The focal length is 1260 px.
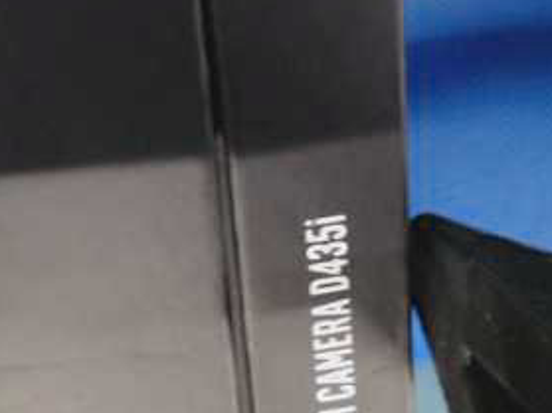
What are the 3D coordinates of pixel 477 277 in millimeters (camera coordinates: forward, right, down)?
(139, 22, 8)

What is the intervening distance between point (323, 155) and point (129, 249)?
0.079 feet

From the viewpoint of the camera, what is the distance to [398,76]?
0.445ft

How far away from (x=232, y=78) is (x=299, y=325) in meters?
0.032

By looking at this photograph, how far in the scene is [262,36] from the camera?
131 mm

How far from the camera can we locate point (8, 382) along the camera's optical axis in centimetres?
14.6

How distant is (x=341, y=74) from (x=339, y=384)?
40 millimetres

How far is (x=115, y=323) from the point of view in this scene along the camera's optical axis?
0.145m

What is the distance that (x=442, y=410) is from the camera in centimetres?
30.1

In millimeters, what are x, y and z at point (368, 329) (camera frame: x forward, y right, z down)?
(150, 11, 14)

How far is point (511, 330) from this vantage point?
5.12 inches

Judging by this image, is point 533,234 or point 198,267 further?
point 533,234

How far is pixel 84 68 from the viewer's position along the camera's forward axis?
13.0cm

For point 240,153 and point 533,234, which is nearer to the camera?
point 240,153

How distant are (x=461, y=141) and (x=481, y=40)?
0.065 feet

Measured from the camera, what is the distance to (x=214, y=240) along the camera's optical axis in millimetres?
141

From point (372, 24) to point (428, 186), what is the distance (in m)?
0.113

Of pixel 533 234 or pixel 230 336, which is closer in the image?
pixel 230 336

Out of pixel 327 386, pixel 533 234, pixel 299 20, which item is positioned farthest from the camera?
pixel 533 234

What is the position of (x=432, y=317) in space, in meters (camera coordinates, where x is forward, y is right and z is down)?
(0.157, 0.019, 0.014)

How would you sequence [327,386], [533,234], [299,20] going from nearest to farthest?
[299,20] < [327,386] < [533,234]

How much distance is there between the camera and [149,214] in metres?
0.139

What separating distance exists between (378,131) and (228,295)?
0.084 ft
